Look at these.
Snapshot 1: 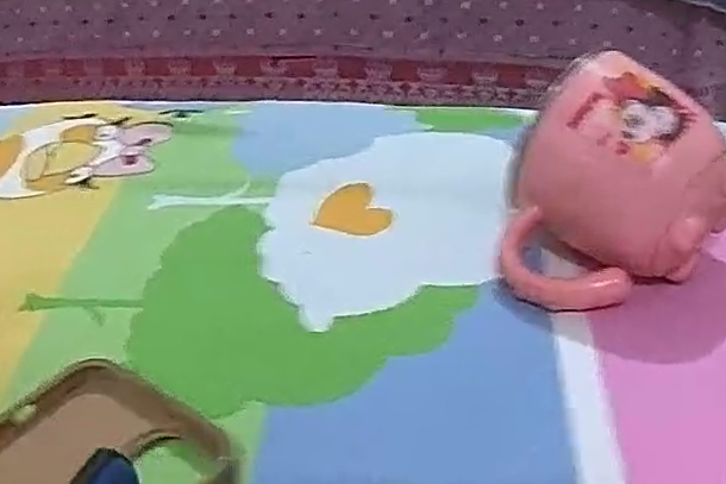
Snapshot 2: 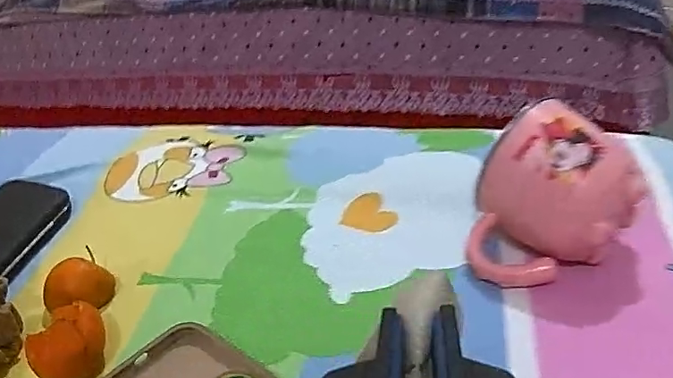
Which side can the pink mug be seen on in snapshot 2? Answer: Right
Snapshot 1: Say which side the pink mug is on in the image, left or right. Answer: Right
